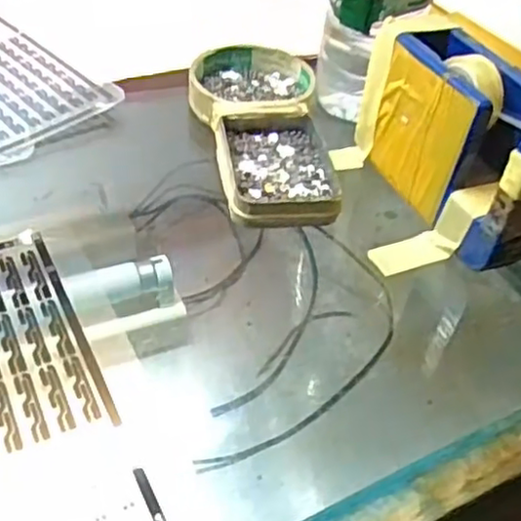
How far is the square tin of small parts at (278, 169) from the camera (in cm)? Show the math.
Opposite edges: (217, 168), (333, 168)
Real size ≈ 6.7 cm
Apparent size = 333 - 217 = 116 px
Focal length ≈ 670 px
Depth = focal length · real size / apparent size = 670 · 6.7 / 116 = 38.7 cm
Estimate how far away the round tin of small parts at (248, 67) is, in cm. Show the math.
Opposite edges: (187, 100), (312, 69)
Real size ≈ 8.5 cm
Apparent size = √((312 - 187)² + (100 - 69)²) = 129 px
Depth = focal length · real size / apparent size = 670 · 8.5 / 129 = 44.1 cm
